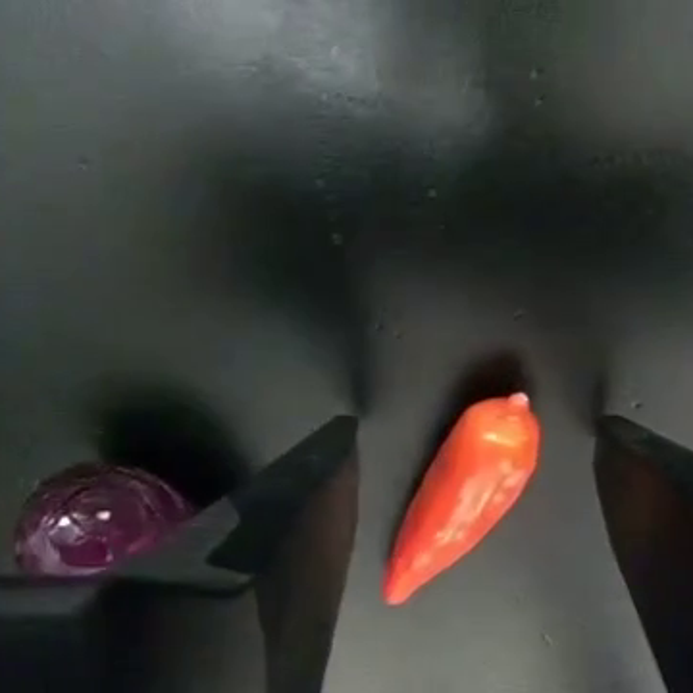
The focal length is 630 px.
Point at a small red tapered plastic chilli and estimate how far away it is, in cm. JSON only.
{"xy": [464, 495], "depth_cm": 10.4}
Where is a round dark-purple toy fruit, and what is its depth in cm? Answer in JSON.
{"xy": [101, 518], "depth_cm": 9.9}
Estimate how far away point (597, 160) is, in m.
0.092
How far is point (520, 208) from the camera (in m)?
0.097
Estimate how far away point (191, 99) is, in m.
0.093
